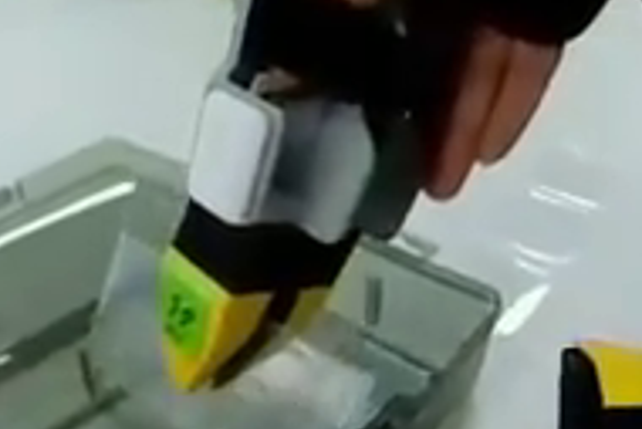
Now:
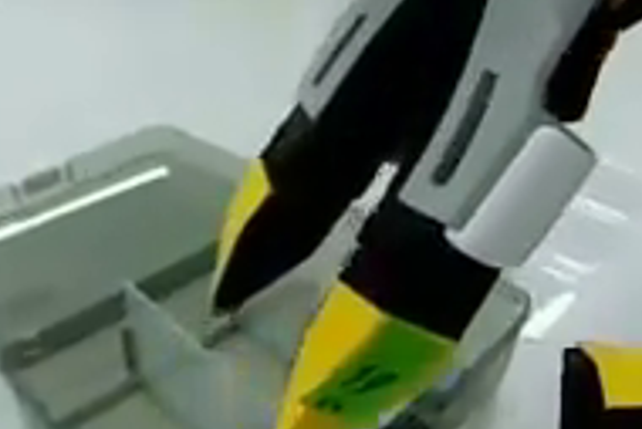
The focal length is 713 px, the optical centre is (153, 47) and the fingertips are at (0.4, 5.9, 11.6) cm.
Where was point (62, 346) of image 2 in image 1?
[17, 370]
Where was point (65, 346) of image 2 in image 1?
[20, 370]
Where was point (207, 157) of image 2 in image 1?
[160, 169]
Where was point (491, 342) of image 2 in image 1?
[462, 342]
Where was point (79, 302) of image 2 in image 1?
[33, 325]
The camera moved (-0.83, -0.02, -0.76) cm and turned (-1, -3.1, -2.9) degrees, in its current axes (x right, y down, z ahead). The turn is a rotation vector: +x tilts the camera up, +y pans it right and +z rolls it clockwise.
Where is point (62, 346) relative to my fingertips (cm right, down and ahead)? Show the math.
Same point in image 1: (17, 370)
Lens distortion: too large to triangulate
Depth by eye ≈ 24.6 cm
Right of the camera ≈ -3.4 cm
Down from the camera ≈ 11.1 cm
From the fingertips = (right, down, depth) − fingertips = (-3.4, 11.1, 24.6) − (0.4, 5.9, 11.6) = (-3.8, 5.2, 13.0) cm
Between the fingers? no
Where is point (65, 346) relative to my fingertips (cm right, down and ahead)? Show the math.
Same point in image 1: (20, 370)
Lens distortion: too large to triangulate
Depth by eye ≈ 24.7 cm
Right of the camera ≈ -3.3 cm
Down from the camera ≈ 11.1 cm
From the fingertips = (right, down, depth) − fingertips = (-3.3, 11.1, 24.7) − (0.4, 5.9, 11.6) = (-3.7, 5.2, 13.1) cm
Between the fingers? no
